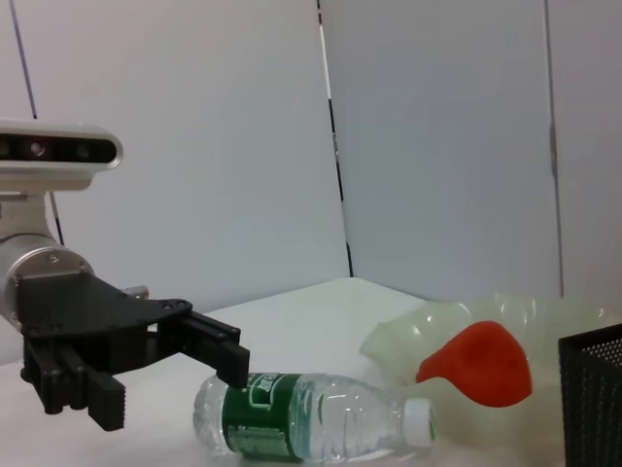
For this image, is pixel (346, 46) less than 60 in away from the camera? Yep
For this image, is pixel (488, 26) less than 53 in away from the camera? Yep
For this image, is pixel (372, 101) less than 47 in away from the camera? Yep
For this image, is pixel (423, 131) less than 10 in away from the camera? Nope
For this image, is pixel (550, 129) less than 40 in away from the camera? Yep
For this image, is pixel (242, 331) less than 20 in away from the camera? Nope
